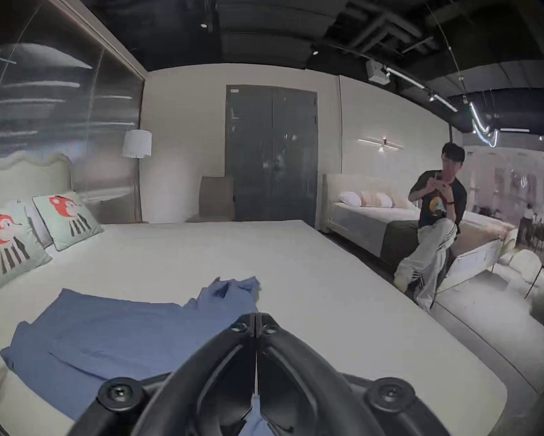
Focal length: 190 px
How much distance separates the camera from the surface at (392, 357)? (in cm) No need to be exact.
26
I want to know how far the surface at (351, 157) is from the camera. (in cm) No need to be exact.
304
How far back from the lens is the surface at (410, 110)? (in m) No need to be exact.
3.08
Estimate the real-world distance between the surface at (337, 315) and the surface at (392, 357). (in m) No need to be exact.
0.17
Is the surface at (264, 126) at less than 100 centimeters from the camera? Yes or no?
No.
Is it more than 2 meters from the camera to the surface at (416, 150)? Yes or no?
Yes.
